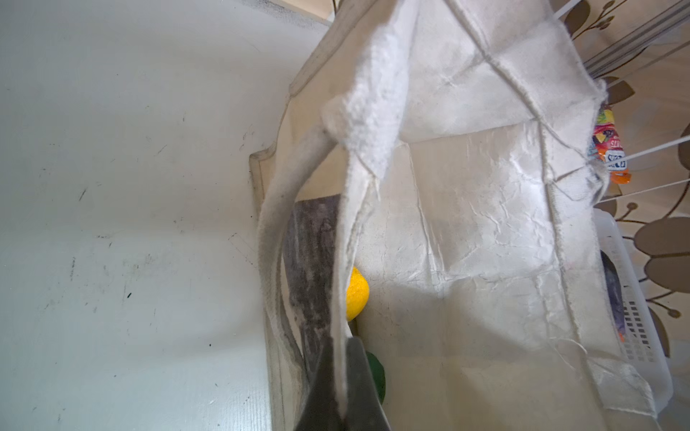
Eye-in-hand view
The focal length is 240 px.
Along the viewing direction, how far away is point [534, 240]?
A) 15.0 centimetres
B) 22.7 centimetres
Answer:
B
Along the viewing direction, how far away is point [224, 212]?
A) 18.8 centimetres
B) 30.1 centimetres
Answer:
B
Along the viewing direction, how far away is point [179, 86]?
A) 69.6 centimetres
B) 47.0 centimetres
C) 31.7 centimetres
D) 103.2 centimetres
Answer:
C
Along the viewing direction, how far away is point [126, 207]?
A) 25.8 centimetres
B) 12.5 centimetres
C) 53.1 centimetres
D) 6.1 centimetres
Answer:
A
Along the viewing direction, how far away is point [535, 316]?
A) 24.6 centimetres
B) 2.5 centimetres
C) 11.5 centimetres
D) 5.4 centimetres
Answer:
A
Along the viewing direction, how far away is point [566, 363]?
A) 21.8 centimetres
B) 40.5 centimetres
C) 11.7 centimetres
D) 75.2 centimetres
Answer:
A
